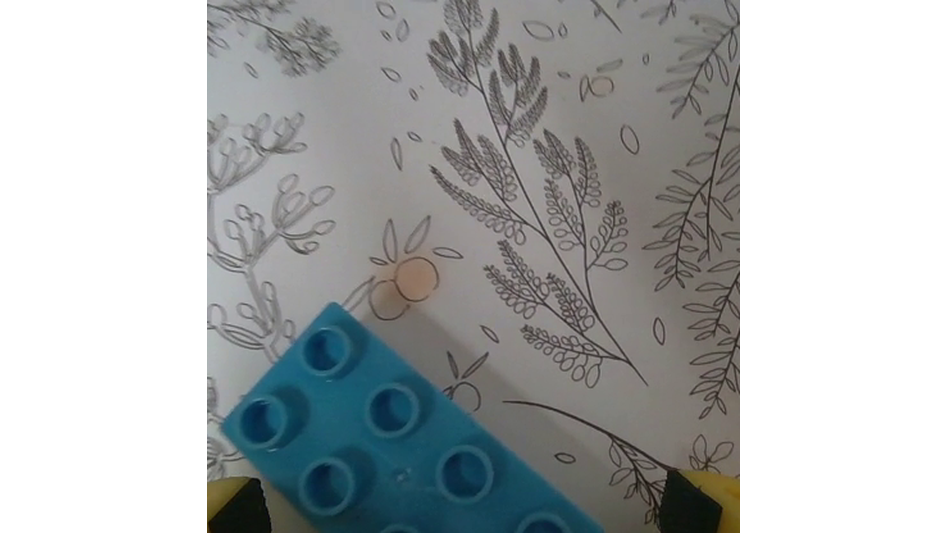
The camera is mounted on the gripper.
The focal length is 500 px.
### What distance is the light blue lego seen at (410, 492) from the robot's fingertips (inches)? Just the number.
0.5

